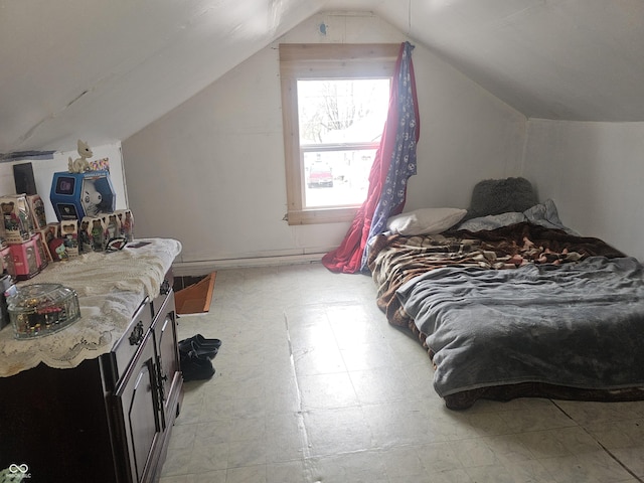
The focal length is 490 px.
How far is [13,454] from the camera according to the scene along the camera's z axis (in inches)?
52.3

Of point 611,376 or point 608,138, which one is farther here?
point 608,138

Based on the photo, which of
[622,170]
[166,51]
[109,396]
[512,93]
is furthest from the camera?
[512,93]

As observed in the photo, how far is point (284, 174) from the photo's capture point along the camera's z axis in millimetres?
4059

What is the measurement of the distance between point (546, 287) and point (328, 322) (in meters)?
1.29

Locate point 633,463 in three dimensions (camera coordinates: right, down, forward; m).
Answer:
(1.17, 0.83, 1.84)

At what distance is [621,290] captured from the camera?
2.62 m

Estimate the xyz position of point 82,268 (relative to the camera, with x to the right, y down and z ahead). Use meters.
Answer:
(-0.84, 0.09, 1.71)

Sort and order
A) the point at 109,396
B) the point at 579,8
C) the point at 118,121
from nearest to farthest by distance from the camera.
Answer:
1. the point at 109,396
2. the point at 579,8
3. the point at 118,121

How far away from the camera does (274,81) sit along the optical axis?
3.84 metres

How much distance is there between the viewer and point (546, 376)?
7.29 feet

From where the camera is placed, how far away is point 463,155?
14.0ft

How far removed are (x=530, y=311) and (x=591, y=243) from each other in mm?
1277

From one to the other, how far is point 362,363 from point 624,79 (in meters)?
2.05

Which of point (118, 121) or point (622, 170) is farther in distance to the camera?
point (622, 170)

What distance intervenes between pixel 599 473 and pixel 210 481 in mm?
1427

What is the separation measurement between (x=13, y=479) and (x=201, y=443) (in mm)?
1050

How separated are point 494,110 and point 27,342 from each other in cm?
395

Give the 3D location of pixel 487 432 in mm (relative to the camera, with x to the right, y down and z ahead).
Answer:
(687, 791, 2037)

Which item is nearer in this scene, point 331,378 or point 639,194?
point 331,378

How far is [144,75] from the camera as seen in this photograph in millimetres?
1994

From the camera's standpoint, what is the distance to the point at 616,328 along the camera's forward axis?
2.26 m

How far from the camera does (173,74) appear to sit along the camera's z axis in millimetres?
2377
